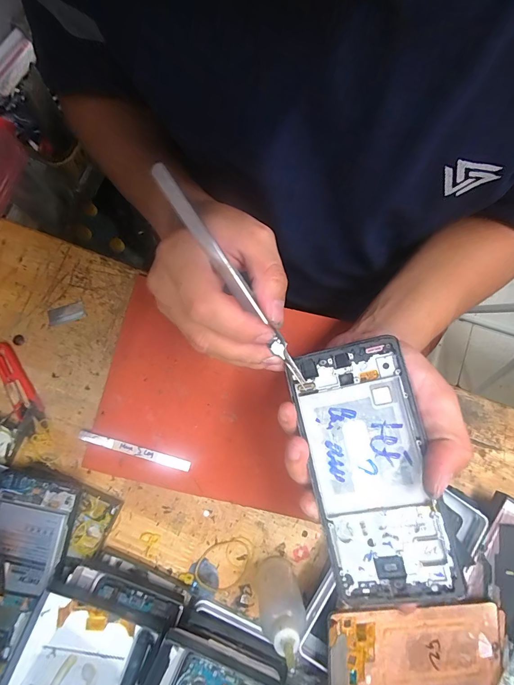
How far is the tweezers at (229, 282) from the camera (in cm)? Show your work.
Edges: (153, 165), (304, 384)
Real span parallel to the image plane ≈ 16.2 cm
Span in the image = √((304 - 153)² + (384 - 165)²) = 266 px
Focal length ≈ 340 px
Distance from the camera = focal length · real span / span in the image = 340 · 16.2 / 266 = 20.7 cm
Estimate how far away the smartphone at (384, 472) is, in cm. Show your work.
Edges: (342, 345), (406, 604)
Real span parallel to the image plane ≈ 16.9 cm
Span in the image = √((406 - 342)² + (604 - 345)²) = 267 px
Distance from the camera = focal length · real span / span in the image = 340 · 16.9 / 267 = 21.5 cm
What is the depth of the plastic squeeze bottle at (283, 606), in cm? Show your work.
Edges: (273, 555), (290, 670)
Real span parallel to the image plane ≈ 9.5 cm
Span in the image = √((290 - 273)² + (670 - 555)²) = 116 px
Distance from the camera = focal length · real span / span in the image = 340 · 9.5 / 116 = 27.8 cm
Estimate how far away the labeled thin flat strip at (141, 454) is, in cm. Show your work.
Edges: (79, 435), (190, 467)
Real span parallel to the image plane ≈ 11.4 cm
Span in the image = √((190 - 79)² + (467 - 435)²) = 116 px
Distance from the camera = focal length · real span / span in the image = 340 · 11.4 / 116 = 33.4 cm
